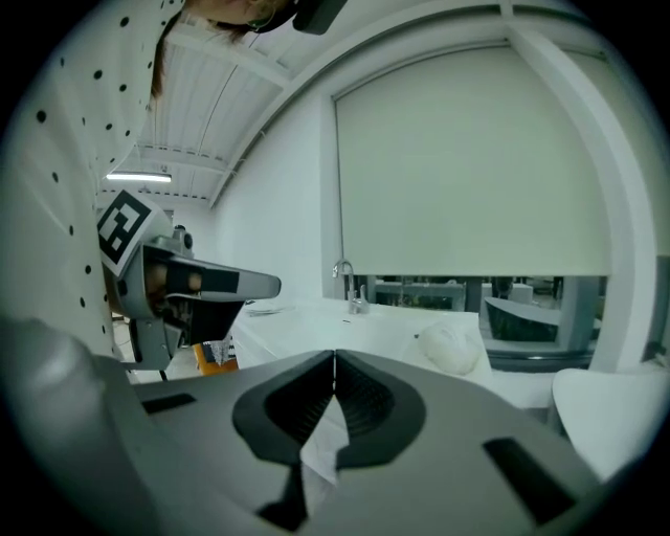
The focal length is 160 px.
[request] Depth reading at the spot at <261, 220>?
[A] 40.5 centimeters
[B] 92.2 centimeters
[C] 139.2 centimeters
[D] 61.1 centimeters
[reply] C
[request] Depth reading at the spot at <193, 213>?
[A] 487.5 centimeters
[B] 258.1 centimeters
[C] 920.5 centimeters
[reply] B
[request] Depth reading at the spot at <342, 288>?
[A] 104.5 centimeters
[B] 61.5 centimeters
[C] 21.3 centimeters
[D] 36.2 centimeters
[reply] A
